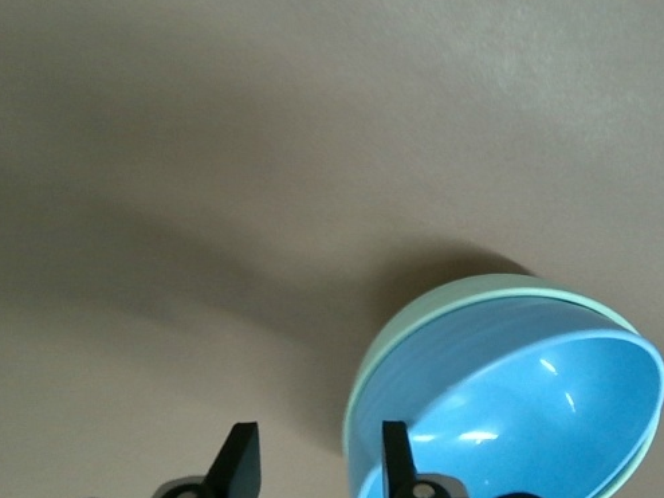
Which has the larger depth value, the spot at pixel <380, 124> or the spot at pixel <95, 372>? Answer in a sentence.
It would be the spot at pixel <95, 372>.
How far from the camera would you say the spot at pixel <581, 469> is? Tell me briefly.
Somewhere near 23.0 cm.
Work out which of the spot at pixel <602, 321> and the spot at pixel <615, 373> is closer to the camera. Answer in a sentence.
The spot at pixel <602, 321> sits closer.
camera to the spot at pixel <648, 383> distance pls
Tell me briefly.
Around 20.4 cm.
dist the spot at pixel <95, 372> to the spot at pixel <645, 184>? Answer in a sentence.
The distance is about 28.2 cm.
